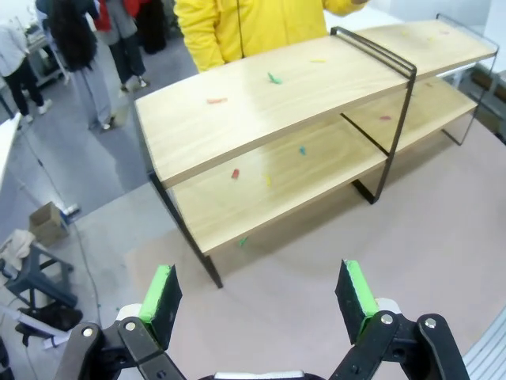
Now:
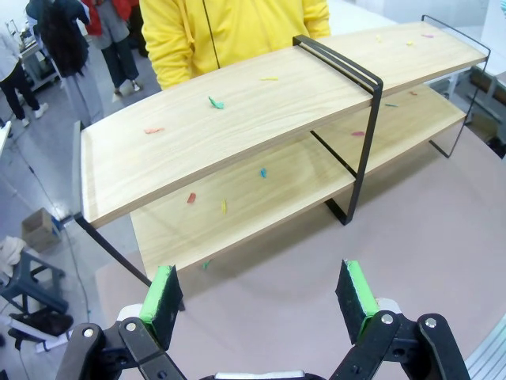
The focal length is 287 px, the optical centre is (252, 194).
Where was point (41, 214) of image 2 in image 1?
[49, 207]
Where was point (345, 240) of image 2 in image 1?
[374, 217]
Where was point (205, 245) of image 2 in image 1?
[253, 215]
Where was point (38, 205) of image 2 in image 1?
[46, 199]
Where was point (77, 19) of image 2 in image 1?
[86, 14]
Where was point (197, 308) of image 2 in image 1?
[233, 284]
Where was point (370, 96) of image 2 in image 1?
[407, 80]
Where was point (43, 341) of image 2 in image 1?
[52, 337]
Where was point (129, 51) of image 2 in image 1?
[136, 48]
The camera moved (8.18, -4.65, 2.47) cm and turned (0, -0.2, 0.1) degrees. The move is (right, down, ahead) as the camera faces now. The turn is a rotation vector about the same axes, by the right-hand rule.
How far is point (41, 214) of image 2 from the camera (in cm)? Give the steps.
Match in image 1: (49, 207)
Lens distortion: too large to triangulate
Estimated depth ≈ 167.1 cm
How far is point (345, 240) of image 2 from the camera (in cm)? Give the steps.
Match in image 1: (374, 217)
Lens distortion: too large to triangulate
Estimated depth ≈ 60.2 cm
